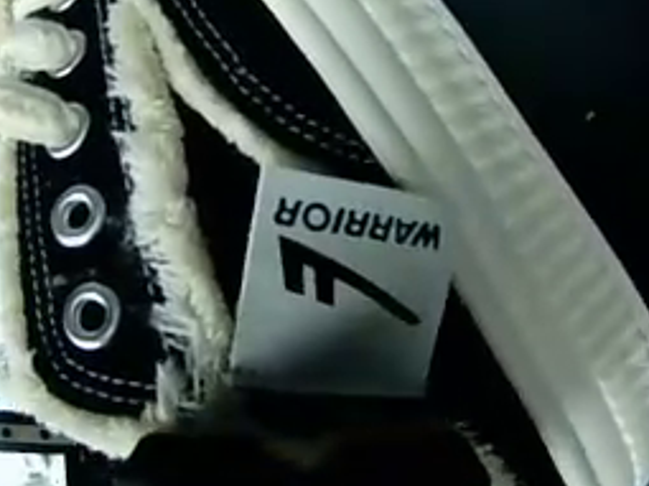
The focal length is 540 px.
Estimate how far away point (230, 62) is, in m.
0.10
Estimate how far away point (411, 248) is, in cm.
8.9
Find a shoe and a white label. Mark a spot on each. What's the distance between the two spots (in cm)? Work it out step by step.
Shoe: pixel (222, 21), depth ≈ 10.2 cm
White label: pixel (347, 270), depth ≈ 9.0 cm
Difference across the image ≈ 5.2 cm
Depth difference = 10.2 - 9.0 = 1.2 cm
Total distance = sqrt(difference across the image^2 + depth difference^2) = sqrt(5.2^2 + 1.2^2) = 5.3 cm
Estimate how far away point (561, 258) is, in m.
0.09
